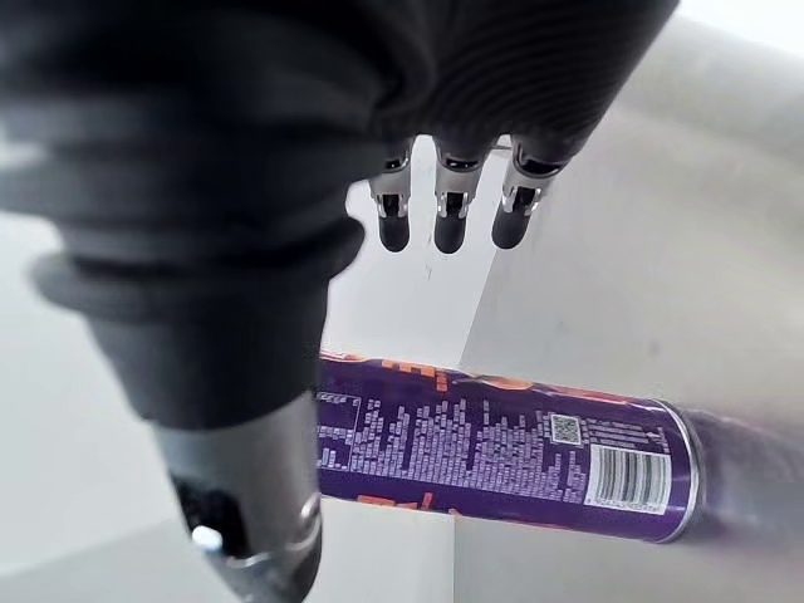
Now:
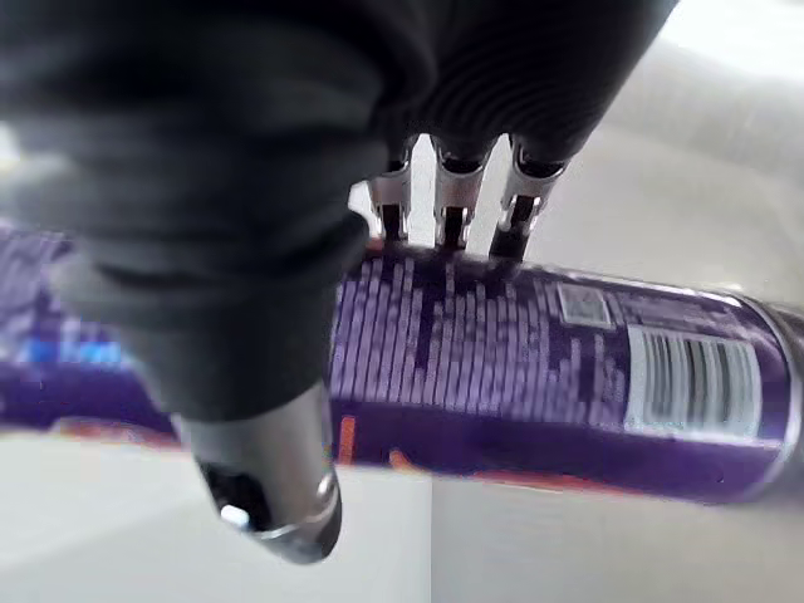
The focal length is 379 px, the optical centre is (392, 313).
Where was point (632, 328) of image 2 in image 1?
[593, 446]
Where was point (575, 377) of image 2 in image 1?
[557, 476]
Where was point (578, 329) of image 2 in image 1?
[560, 446]
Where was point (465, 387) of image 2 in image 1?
[493, 479]
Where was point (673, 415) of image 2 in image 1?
[614, 498]
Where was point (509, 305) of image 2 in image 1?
[520, 430]
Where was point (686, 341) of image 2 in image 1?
[626, 454]
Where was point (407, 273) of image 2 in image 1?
[461, 409]
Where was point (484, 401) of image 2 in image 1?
[504, 487]
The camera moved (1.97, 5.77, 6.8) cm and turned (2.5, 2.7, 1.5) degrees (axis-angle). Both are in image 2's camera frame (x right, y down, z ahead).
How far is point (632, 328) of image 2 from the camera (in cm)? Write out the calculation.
In image 1: (593, 446)
Lens distortion: small
Without the rotation = (593, 446) rotated by (-2.5, -2.7, -1.5) degrees = (577, 456)
Shift in y = 456 - 328 = 128 px
Pixels from centre = 456 - 313 = 143 px
Depth = (focal length * move down - pixels from centre * move ahead) / shift = (379 * 5.77 - 143 * 6.8) / 128 = (2186.83 - 972.4) / 128 = 1214.43 / 128 = 9.5 cm
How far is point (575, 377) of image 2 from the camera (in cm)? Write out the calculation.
In image 1: (557, 476)
Lens distortion: small
Without the rotation = (557, 476) rotated by (-2.5, -2.7, -1.5) degrees = (544, 488)
Shift in y = 488 - 377 = 111 px
Pixels from centre = 488 - 313 = 175 px
Depth = (focal length * move down - pixels from centre * move ahead) / shift = (379 * 5.77 - 175 * 6.8) / 111 = (2186.83 - 1190) / 111 = 996.83 / 111 = 9.0 cm
